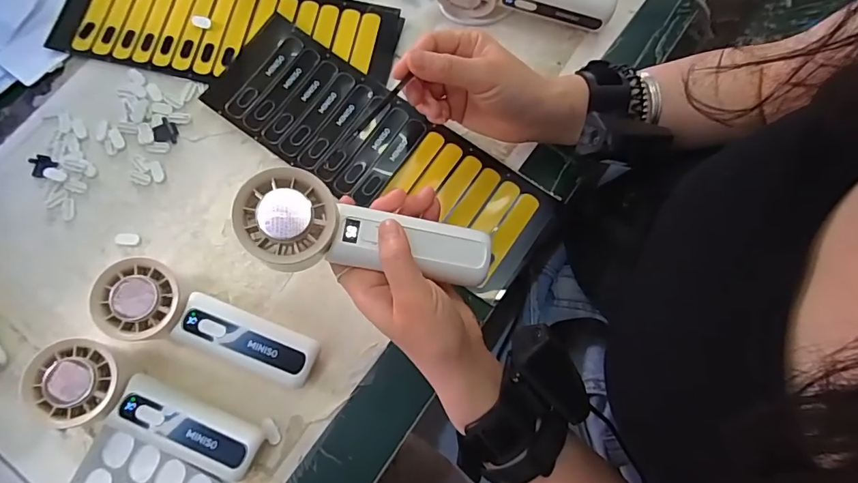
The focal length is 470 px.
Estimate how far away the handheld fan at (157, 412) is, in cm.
32.8
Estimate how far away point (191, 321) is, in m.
0.322
